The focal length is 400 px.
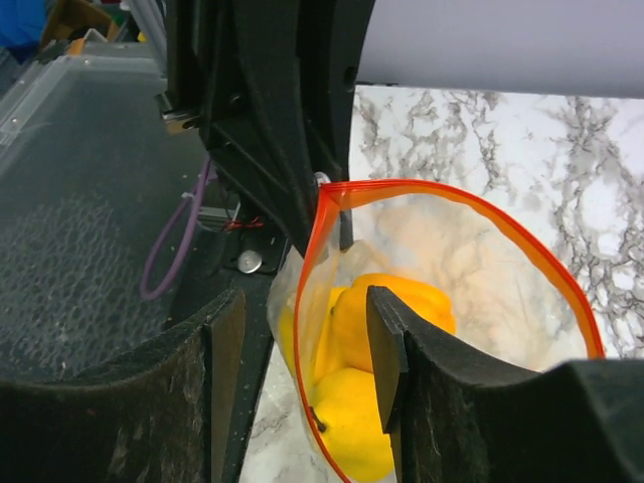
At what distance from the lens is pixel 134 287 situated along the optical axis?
47.2 centimetres

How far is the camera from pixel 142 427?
61 millimetres

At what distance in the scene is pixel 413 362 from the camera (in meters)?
0.08

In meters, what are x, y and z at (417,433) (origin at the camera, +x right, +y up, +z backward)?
(0.019, -0.038, -0.078)

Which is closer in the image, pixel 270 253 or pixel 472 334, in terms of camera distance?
pixel 472 334

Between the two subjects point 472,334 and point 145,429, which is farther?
point 472,334

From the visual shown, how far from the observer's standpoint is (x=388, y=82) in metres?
0.65

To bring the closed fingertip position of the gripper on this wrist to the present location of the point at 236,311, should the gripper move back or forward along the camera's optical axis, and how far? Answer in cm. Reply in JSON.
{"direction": "back", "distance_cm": 2.0}

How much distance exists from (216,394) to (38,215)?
1.909ft

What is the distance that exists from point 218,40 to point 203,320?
0.10 meters

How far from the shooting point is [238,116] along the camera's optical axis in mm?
177

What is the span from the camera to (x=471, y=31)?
0.56 m

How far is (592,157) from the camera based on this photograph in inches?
19.78

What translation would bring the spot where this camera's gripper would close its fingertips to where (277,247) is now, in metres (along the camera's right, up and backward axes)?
(-0.049, 0.014, -0.326)

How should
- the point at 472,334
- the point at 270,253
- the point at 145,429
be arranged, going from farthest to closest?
the point at 270,253, the point at 472,334, the point at 145,429

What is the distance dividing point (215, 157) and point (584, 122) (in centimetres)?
54.5

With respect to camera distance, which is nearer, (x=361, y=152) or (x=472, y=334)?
(x=472, y=334)

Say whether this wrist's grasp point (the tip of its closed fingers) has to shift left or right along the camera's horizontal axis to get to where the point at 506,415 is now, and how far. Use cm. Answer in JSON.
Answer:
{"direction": "right", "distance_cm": 2.8}

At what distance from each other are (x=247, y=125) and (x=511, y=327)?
13.79 inches

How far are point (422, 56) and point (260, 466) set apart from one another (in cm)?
58.6

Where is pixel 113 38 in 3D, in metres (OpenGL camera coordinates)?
(-1.022, 0.992, -1.899)

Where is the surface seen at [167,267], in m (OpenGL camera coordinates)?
(-0.190, -0.029, -0.480)

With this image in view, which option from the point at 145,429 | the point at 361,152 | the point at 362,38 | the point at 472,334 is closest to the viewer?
the point at 145,429

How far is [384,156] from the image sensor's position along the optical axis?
53.8 cm

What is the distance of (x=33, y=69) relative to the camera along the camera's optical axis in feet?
2.41

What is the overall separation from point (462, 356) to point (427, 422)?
17mm

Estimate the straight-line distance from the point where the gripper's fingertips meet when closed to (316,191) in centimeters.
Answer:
4.6
